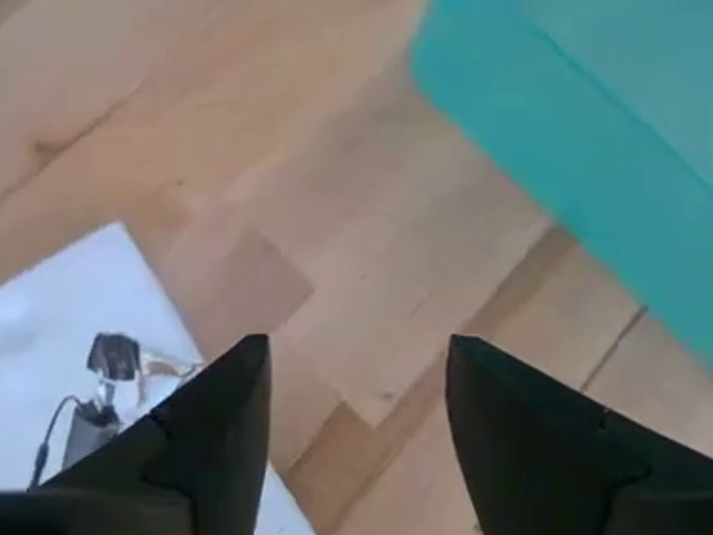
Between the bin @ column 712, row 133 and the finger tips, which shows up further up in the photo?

the bin @ column 712, row 133

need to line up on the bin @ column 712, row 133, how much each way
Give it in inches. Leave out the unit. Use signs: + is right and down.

+5.7, -0.7

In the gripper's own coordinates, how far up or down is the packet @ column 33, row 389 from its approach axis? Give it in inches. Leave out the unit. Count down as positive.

+1.4

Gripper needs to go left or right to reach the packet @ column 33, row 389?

left

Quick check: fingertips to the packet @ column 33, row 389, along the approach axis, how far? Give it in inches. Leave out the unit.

2.0

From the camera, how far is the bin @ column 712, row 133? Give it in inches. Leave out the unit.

9.5

